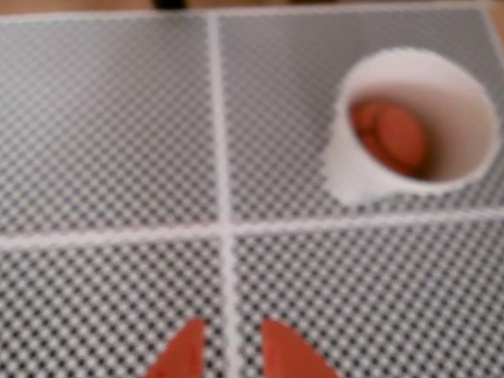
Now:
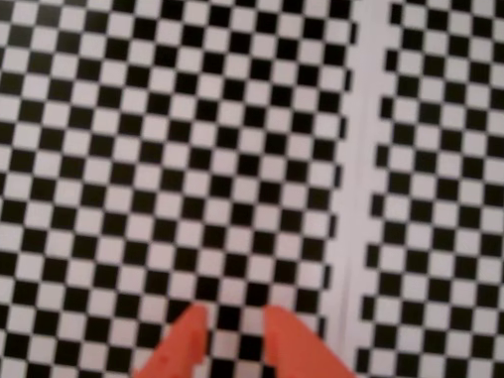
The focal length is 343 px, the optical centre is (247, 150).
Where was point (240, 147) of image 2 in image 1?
[183, 296]
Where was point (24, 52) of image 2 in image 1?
[98, 275]
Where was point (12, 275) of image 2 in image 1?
[103, 366]
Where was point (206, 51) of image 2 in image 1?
[166, 260]
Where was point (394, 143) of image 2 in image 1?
[241, 282]
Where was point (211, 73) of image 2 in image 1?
[169, 269]
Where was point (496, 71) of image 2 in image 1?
[274, 246]
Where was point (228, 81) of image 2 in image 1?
[176, 270]
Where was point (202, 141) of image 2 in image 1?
[169, 296]
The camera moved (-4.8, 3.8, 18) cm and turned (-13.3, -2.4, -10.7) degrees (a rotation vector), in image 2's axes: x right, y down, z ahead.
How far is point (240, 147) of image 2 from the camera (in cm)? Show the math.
In image 1: (183, 296)
Lens distortion: small
With the camera's turn undone = (183, 296) rotated by (13.3, 2.4, 10.7) degrees = (184, 197)
Shift in x = 184 - 240 = -56 px
Pixels from centre = 184 - 247 = -63 px
Depth = (focal length * move right - pixels from centre * move ahead) / shift = (343 * (-4.8) - (-63) * 18) / (-56) = (-1646.4 - (-1134)) / (-56) = -512.4 / (-56) = 9.2 cm
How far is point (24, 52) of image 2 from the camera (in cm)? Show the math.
In image 1: (98, 275)
Lens distortion: small
With the camera's turn undone = (98, 275) rotated by (13.3, 2.4, 10.7) degrees = (109, 163)
Shift in y = 163 - 52 = 111 px
Pixels from centre = 163 - 150 = 13 px
Depth = (focal length * move down - pixels from centre * move ahead) / shift = (343 * 3.8 - 13 * 18) / 111 = (1303.4 - 234) / 111 = 1069.4 / 111 = 9.6 cm
